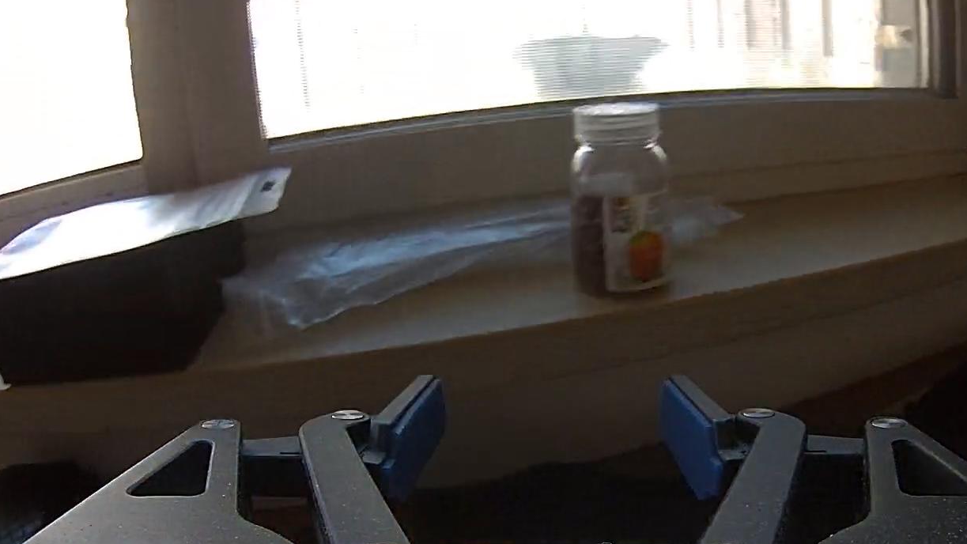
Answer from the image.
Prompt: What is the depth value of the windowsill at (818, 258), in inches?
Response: 11.6 in, roughly.

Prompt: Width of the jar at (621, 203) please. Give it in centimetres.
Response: It measures about 4.4 cm.

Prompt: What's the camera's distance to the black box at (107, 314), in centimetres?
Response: Roughly 20.8 cm.

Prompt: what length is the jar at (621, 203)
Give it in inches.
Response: Best guess, 3.4 in.

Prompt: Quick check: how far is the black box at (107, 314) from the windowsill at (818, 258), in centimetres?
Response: Roughly 35.5 cm.

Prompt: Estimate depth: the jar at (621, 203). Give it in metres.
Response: Somewhere near 0.265 m.

